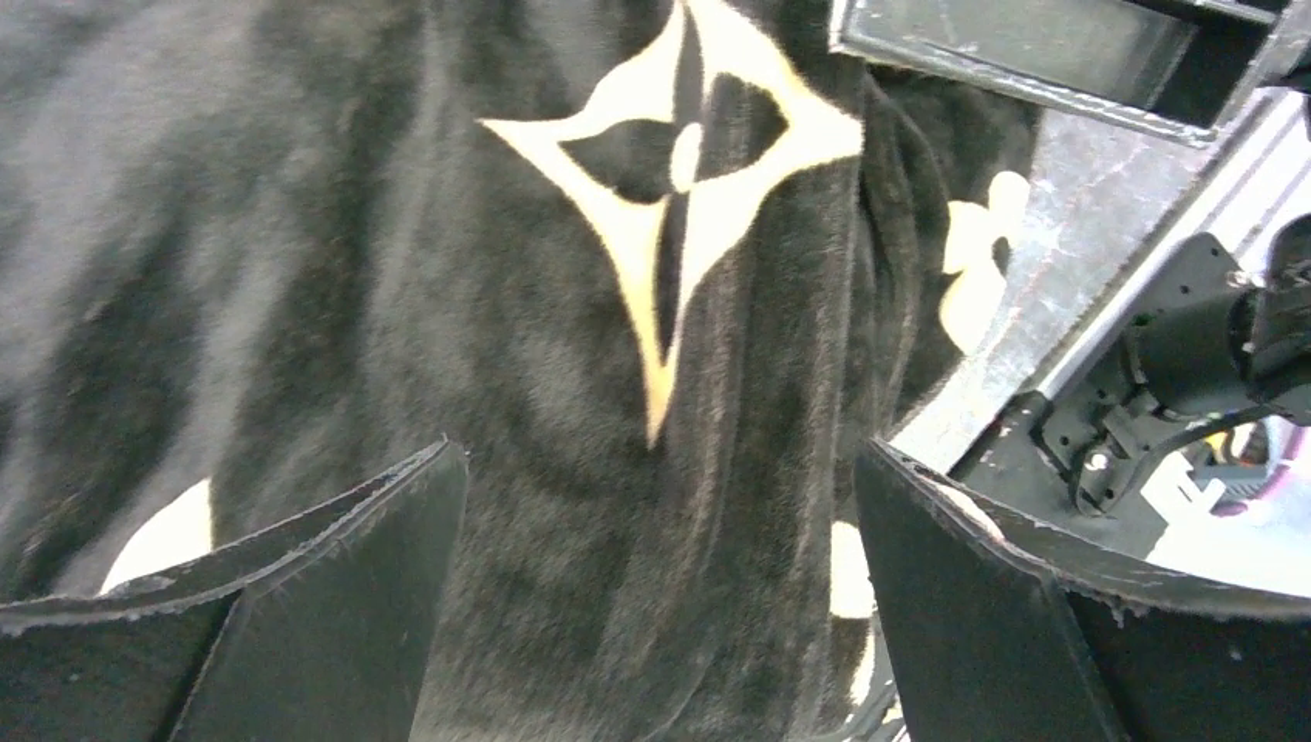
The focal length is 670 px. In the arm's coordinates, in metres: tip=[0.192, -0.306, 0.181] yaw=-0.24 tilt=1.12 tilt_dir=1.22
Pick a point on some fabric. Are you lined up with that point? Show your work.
Fabric: pixel (548, 231)
Where the gripper would land if lowered vertically: (616, 475)
Gap right in the image ≈ -0.023 m
Gap up in the image ≈ 0.079 m
Image right, in the arm's axes = (cos(yaw), sin(yaw)) = (cos(-0.24), sin(-0.24)) = (0.971, -0.238)
Image up, in the arm's axes = (-sin(yaw), cos(yaw)) = (0.238, 0.971)
Move = gap right * image right + gap up * image up = -0.023 * (0.971, -0.238) + 0.079 * (0.238, 0.971) = (-0.004, 0.082) m
Goal = tip + move = (0.192, -0.306) + (-0.004, 0.082) = (0.188, -0.224) m
Length of the move = sqrt((-0.004)^2 + 0.082^2) = 0.082 m
Lined up (within 0.02 m)? 0.082 >= 0.02, so no
